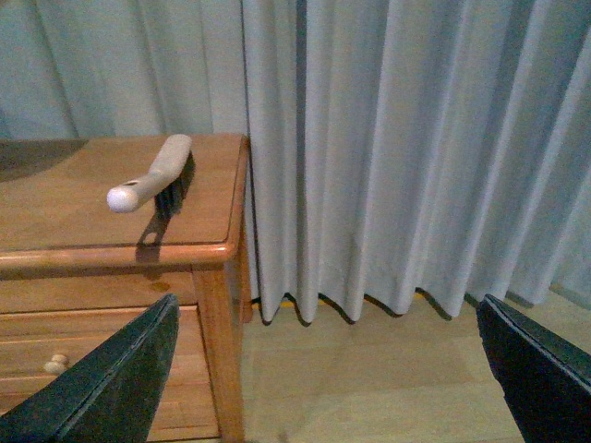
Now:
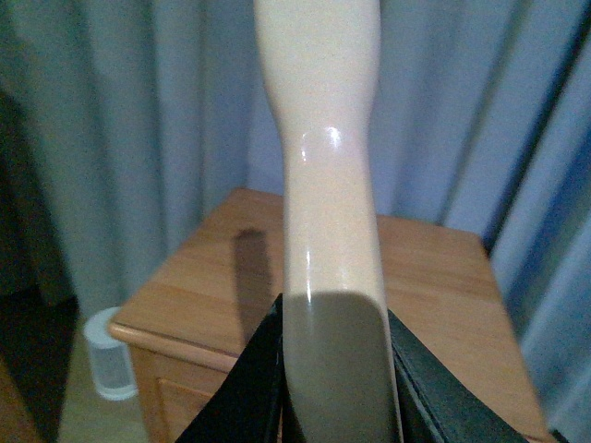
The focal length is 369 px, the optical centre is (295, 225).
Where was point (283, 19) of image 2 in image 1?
out of view
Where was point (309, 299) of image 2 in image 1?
moved
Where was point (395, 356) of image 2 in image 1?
on the gripper
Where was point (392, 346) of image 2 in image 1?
on the gripper
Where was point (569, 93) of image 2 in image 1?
out of view
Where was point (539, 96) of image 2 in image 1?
out of view
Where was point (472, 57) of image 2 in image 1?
out of view
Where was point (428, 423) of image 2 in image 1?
on the gripper
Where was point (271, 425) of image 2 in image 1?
on the gripper
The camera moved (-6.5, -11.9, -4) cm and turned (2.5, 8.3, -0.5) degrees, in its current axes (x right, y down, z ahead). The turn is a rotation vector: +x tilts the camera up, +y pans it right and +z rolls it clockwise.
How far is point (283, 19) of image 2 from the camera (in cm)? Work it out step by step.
Match in image 1: out of view, so can't triangulate
Estimated depth ≈ 10.6 cm
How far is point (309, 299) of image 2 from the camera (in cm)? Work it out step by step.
Match in image 1: it moved, so can't triangulate
Estimated depth ≈ 7.8 cm
